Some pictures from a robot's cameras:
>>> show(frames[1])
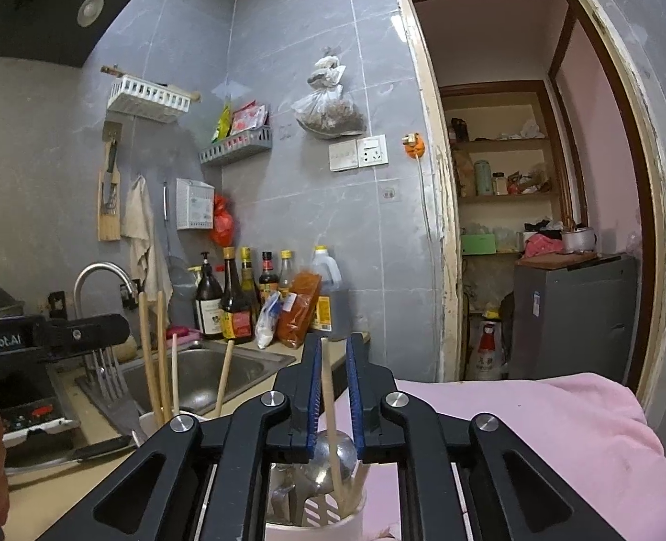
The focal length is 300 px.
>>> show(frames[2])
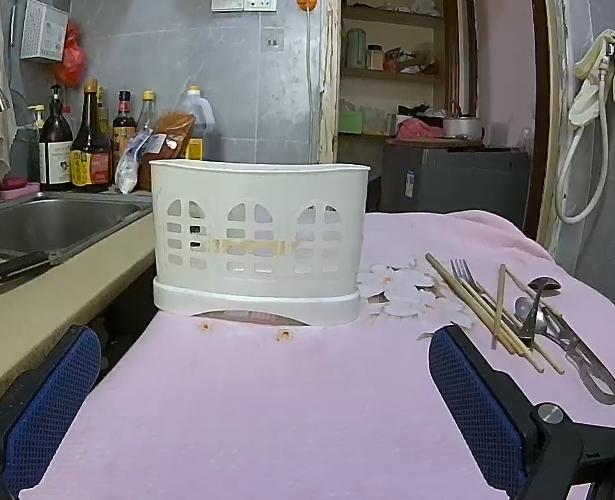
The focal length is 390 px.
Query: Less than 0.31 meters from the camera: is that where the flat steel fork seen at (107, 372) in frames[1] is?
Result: Yes.
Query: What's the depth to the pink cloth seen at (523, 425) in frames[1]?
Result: 0.287 meters.
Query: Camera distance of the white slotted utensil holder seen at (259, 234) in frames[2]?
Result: 0.300 meters.
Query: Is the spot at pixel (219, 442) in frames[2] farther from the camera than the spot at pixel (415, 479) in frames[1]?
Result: Yes.
